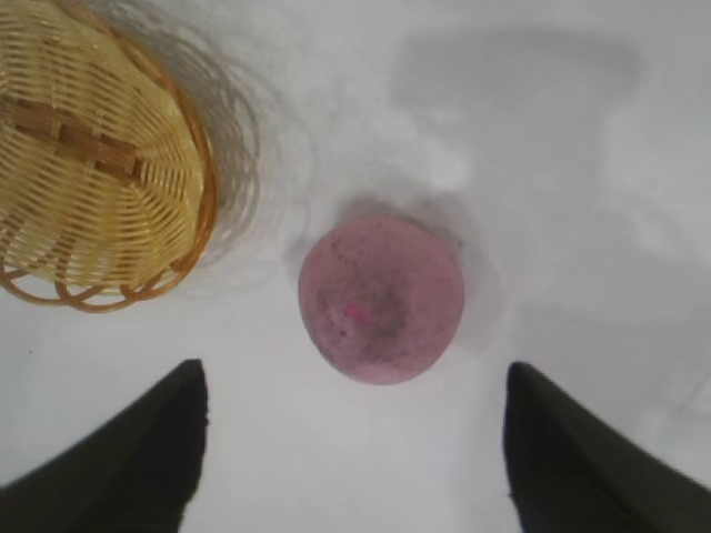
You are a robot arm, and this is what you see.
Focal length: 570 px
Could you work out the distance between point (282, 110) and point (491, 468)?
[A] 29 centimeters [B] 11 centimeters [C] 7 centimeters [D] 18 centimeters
[D]
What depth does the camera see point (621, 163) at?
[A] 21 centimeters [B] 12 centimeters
[A]
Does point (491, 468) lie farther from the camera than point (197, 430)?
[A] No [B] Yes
[B]
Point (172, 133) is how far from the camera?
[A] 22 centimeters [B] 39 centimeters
[A]
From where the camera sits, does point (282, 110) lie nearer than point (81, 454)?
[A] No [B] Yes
[A]
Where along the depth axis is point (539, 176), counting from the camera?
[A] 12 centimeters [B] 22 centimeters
[B]
